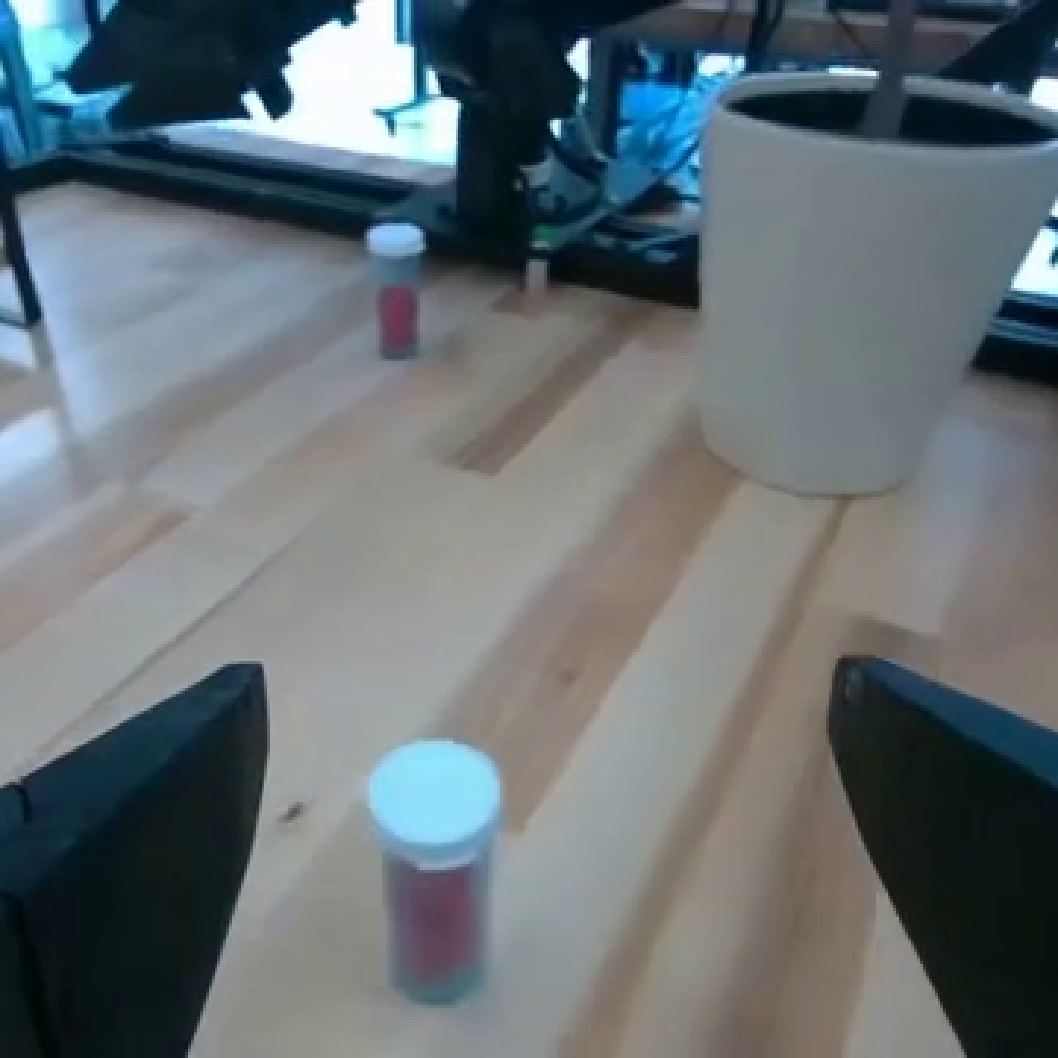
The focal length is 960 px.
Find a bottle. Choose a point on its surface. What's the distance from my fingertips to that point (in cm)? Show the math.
Where the fingertips would meet: pixel (550, 705), depth ≈ 11.0 cm
Bottle: pixel (436, 865), depth ≈ 18.2 cm
Ahead = object depth - fingertip depth = 18.2 - 11.0 = 7.2 cm
Right of the fingertips ≈ -1.5 cm
Down from the fingertips ≈ 4.4 cm
Total distance = √(ahead² + right² + down²) = √(7.2² + (-1.5)² + 4.4²) = 8.6 cm
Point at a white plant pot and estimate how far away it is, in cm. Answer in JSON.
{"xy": [880, 265], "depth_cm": 32.5}
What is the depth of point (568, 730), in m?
0.286
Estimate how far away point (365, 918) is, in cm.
23.5
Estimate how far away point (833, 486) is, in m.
0.386
